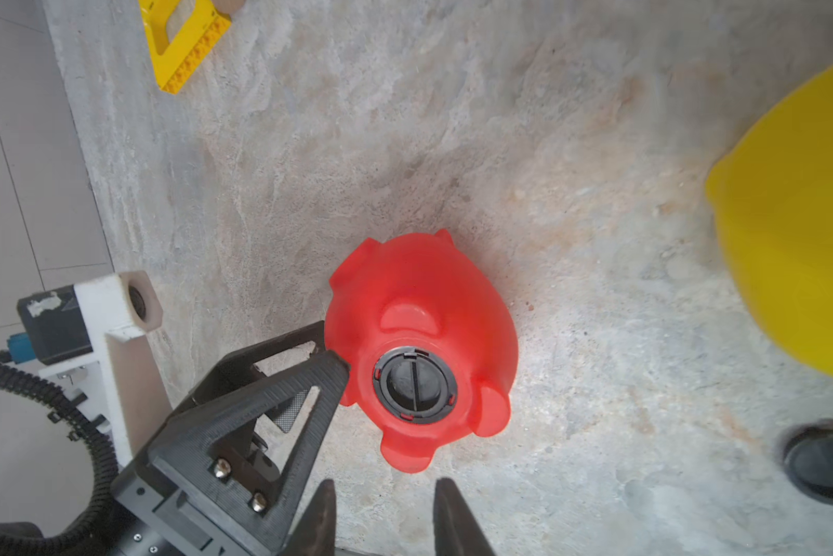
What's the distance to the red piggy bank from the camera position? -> About 0.163 meters from the camera.
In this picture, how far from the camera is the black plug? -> Close to 0.180 meters.
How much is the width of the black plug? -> 0.043 meters, roughly.
